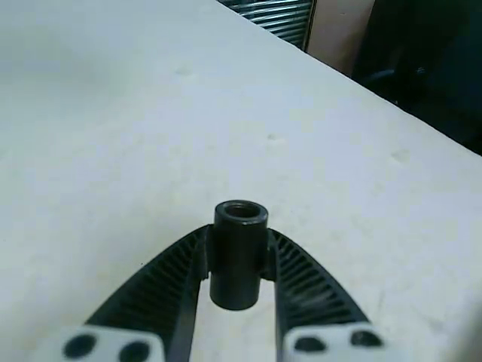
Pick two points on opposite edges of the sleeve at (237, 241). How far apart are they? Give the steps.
Real size ≈ 4.3 cm
Edge pixels: (229, 309), (243, 200)
Size in the image = √((243 − 229)² + (309 − 200)²) = 110 px
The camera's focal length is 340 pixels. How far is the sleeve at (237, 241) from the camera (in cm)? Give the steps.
Distance from the camera = focal length × real size / size in the image = 340 × 4.3 / 110 = 13.3 cm
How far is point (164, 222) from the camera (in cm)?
24.8
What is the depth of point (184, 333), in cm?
9.2
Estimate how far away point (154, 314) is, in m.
0.09
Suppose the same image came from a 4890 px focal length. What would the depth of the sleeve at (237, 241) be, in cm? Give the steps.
Distance from the camera = focal length × real size / size in the image = 4890 × 4.3 / 110 = 191.2 cm
